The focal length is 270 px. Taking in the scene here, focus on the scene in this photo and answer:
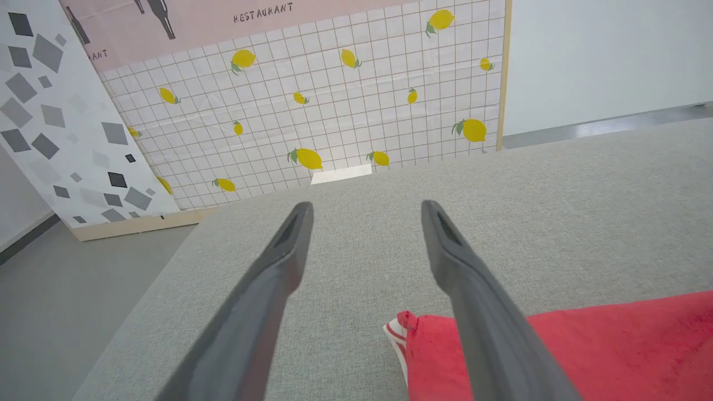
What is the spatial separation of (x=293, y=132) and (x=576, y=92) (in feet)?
3.734

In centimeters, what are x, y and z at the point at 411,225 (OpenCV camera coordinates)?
(6.8, 4.2, 32.9)

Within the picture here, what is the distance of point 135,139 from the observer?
0.956 meters

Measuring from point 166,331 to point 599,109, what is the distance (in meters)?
1.569

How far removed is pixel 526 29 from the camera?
0.953 m

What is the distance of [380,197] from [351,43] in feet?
2.013

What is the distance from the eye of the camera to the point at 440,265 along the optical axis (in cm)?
8.4

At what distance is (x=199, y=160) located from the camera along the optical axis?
1006mm

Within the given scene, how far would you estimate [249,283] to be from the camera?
0.235 ft

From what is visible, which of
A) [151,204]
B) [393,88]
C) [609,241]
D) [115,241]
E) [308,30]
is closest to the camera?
[609,241]

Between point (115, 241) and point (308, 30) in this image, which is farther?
point (115, 241)

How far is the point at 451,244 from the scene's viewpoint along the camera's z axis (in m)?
0.083

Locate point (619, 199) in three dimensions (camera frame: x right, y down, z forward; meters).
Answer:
(0.301, 0.010, 0.298)

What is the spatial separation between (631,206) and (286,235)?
1.242 ft

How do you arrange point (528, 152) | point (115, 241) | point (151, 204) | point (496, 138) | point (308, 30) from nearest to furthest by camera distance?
point (528, 152), point (308, 30), point (496, 138), point (151, 204), point (115, 241)

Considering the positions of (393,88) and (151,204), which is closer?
(393,88)

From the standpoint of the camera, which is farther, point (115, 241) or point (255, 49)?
point (115, 241)

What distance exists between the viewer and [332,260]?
0.307 m

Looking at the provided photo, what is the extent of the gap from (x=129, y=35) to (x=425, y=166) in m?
0.957

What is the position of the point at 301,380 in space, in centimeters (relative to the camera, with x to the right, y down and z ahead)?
(-4.2, 14.9, 20.9)

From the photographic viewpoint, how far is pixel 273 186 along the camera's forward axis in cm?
105.5

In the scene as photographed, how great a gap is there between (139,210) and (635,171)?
1511 mm

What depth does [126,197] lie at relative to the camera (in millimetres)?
1092
